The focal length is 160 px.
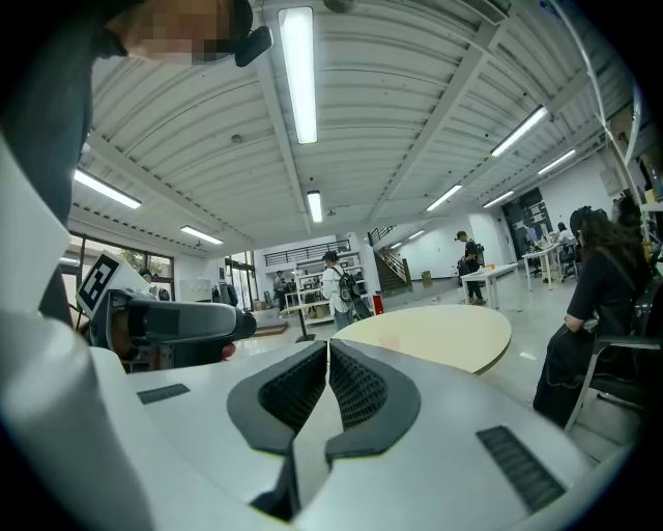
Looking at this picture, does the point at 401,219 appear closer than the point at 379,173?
No

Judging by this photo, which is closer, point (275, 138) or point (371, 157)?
point (275, 138)

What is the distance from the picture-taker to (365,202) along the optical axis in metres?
3.80

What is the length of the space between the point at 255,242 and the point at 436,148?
516.7 centimetres

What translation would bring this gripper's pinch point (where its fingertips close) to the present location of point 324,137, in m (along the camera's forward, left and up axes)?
(1.630, 0.036, 1.674)

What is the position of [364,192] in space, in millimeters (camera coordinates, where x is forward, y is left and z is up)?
(3301, -811, 1546)

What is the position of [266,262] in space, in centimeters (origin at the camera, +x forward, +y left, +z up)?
(525.2, 214.3, -6.3)

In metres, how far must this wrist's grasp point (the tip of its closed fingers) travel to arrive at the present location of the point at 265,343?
3.86

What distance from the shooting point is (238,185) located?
2.22 m

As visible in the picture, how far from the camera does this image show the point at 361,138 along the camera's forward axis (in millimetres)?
1834

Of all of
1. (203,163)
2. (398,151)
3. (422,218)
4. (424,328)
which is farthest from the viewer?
(422,218)

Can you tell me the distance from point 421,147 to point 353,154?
1.05 metres

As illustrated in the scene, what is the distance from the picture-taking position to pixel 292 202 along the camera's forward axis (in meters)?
3.17

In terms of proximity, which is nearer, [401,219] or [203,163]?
[203,163]

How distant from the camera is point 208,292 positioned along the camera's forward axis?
4.16 m

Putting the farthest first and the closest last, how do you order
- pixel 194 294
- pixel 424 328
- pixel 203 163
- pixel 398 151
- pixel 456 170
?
1. pixel 194 294
2. pixel 456 170
3. pixel 398 151
4. pixel 203 163
5. pixel 424 328

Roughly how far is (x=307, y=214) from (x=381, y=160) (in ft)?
6.37

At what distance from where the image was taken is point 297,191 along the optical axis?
2.55m

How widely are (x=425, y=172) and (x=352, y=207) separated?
75.57 inches

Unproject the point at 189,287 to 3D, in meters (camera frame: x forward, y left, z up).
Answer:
(3.411, 3.800, -0.731)

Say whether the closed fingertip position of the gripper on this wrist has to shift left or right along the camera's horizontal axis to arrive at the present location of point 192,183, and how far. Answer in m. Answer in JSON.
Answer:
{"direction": "left", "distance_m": 2.074}

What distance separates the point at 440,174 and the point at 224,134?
4042 mm

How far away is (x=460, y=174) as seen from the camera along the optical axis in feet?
9.04

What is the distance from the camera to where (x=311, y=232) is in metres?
4.81

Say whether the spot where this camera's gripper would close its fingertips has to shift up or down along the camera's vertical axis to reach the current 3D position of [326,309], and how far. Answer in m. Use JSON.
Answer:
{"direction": "down", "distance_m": 1.344}

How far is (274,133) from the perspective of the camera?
1.50 meters

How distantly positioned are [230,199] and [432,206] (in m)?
4.61
